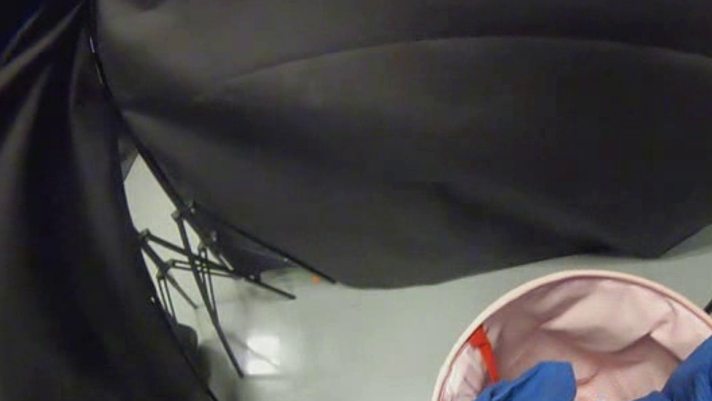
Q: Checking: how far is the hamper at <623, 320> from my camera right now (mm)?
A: 328 mm
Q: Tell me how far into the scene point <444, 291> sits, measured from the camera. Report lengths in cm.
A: 86.7 cm
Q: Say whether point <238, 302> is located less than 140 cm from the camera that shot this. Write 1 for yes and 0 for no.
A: 1
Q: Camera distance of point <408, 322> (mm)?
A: 832 mm
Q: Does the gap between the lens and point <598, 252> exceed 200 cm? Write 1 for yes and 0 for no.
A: 0
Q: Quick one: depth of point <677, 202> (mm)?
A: 586 mm
